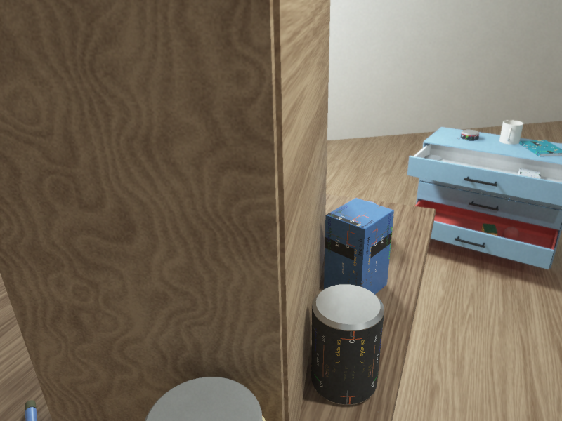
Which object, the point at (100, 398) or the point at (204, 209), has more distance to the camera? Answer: point at (100, 398)
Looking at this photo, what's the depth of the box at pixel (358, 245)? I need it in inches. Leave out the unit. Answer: 23.6
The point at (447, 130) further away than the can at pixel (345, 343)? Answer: yes
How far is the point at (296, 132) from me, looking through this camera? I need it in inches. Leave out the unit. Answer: 13.2
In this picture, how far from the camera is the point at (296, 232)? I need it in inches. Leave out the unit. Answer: 14.4
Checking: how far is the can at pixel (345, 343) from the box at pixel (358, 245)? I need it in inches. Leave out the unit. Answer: 6.9
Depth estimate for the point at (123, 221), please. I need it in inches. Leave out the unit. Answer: 12.2
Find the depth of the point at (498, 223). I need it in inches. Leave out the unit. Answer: 90.6
